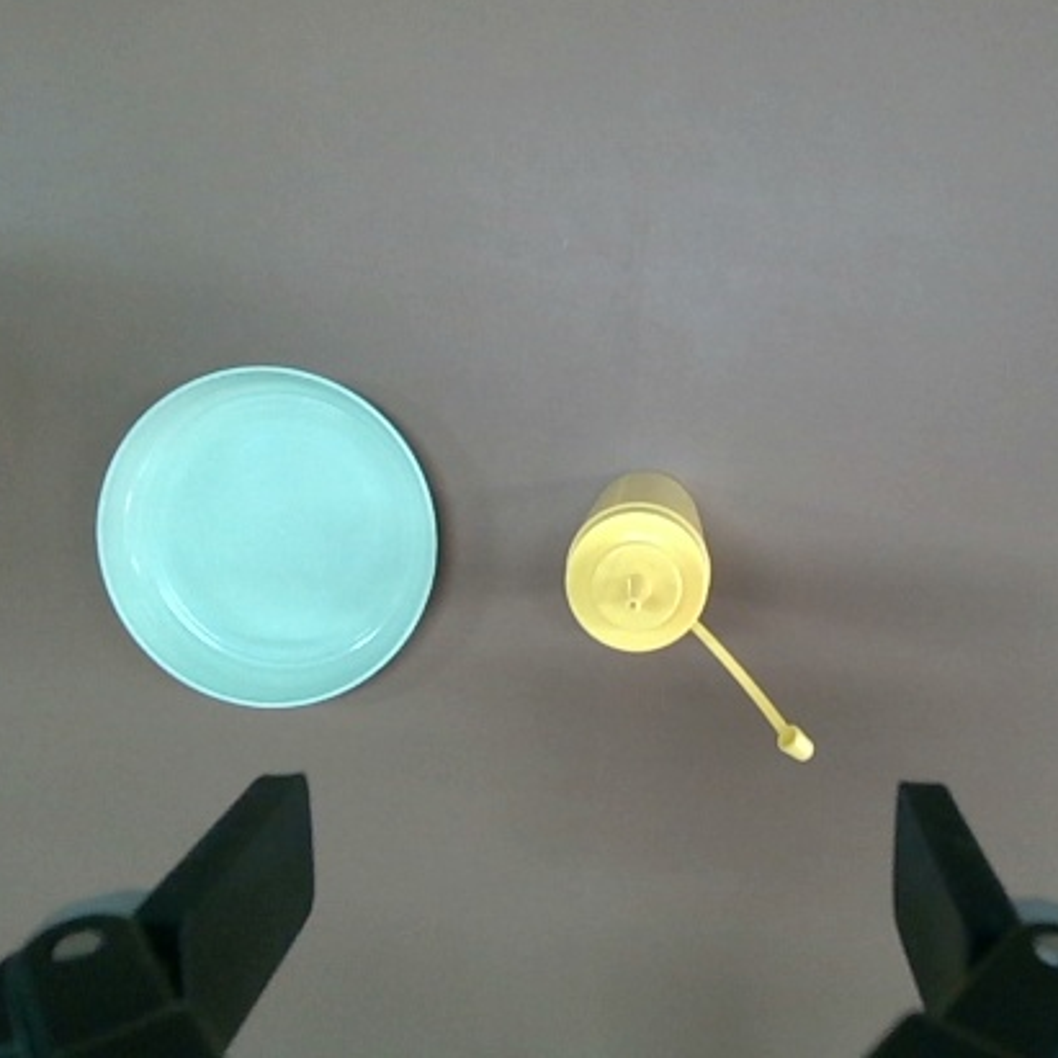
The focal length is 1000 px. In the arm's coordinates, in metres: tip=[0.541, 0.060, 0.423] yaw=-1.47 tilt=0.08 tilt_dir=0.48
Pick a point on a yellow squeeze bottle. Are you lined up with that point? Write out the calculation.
Yellow squeeze bottle: pixel (639, 562)
Where the gripper would land: (665, 559)
Offset right in the picture ~ -0.010 m
Offset up in the picture ~ -0.001 m
Picture right, in the arm's axes = (cos(yaw), sin(yaw)) = (cos(-1.47), sin(-1.47)) = (0.101, -0.995)
Picture up, in the arm's axes = (-sin(yaw), cos(yaw)) = (0.995, 0.101)
Move = offset right * picture right + offset up * picture up = -0.010 * (0.101, -0.995) + (-0.001) * (0.995, 0.101) = (-0.002, 0.010) m
Target = tip + move = (0.541, 0.060) + (-0.002, 0.010) = (0.539, 0.070) m
Length of the move = sqrt((-0.002)**2 + 0.010**2) = 0.010 m
Lined up (within 0.02 m)? 0.010 < 0.02, so yes
